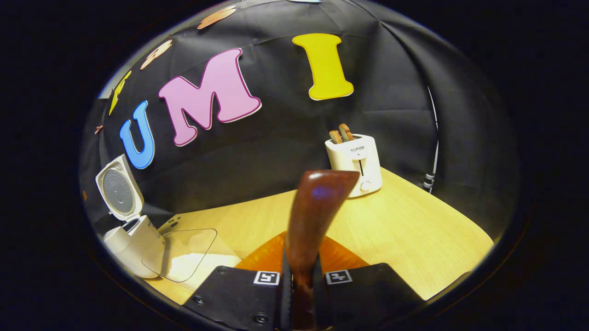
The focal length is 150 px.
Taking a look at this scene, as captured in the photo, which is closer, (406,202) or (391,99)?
(406,202)

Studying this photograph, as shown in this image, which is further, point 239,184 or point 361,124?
point 239,184

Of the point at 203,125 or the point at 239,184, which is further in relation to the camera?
the point at 239,184

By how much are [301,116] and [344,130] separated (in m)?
0.146

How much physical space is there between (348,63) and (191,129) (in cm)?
59.3

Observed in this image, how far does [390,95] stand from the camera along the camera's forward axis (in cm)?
37.6

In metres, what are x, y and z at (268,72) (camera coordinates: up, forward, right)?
(0.341, 0.357, -0.084)

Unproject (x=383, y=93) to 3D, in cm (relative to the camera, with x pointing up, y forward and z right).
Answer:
(30.1, 38.2, 30.3)

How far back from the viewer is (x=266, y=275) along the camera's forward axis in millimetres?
62

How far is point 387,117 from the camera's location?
16.59 inches

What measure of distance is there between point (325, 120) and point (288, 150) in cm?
17.3

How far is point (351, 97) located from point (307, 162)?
31.0 cm

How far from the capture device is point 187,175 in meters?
0.498

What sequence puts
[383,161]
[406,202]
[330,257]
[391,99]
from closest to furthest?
[330,257] → [406,202] → [391,99] → [383,161]

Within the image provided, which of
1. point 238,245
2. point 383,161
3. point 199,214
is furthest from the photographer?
point 199,214

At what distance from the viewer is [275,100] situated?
16.11 inches

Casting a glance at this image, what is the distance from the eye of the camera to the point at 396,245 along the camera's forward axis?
0.188 m

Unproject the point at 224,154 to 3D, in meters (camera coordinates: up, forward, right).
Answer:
(0.063, 0.479, -0.253)

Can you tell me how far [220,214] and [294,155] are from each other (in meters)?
0.420

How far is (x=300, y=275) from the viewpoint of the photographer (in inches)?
2.99

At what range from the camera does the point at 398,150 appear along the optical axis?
1.526ft

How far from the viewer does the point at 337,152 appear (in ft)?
1.187

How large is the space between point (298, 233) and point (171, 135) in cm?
59.6
